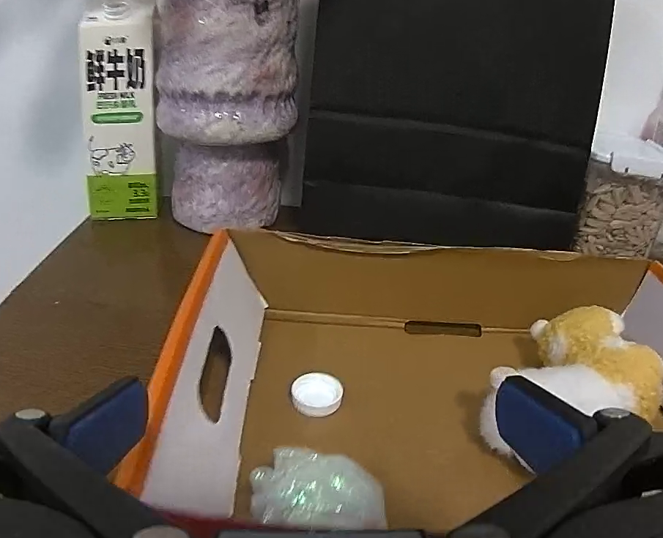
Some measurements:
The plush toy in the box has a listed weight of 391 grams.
Which has the larger depth value, the white bottle cap seen at column 317, row 393 or the spot at column 471, row 274?
spot at column 471, row 274
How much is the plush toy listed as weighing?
391 grams
Which of the spot at column 56, row 137 and the point seen at column 456, row 70 is at the front, depth-wise?
point seen at column 456, row 70
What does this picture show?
It shows a robot gripper over an open cardboard box with a few small items inside, and a milk carton and other objects standing behind it.
Give the range difference of the spot at column 399, row 166 relative to the spot at column 297, row 387. I need it in mm. A rough figure will do. Number only.
152
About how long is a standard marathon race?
A marathon is about 42.2 kilometres, or 26.2 miles, long.
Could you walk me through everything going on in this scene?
An open cardboard box holds a white cap, a shiny pale green translucent item and a yellow and white plush toy, with the gripper's two fingers reaching in from the sides. Behind the box are a milk carton, a mottled purple and white object, a large black object and a clear container of what look like seeds.
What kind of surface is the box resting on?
A dark brown wooden-looking surface
If I'm looking through this camera, how far away is the milk carton seen at column 119, row 116 (mm)? A rough figure will do. Number only.
485
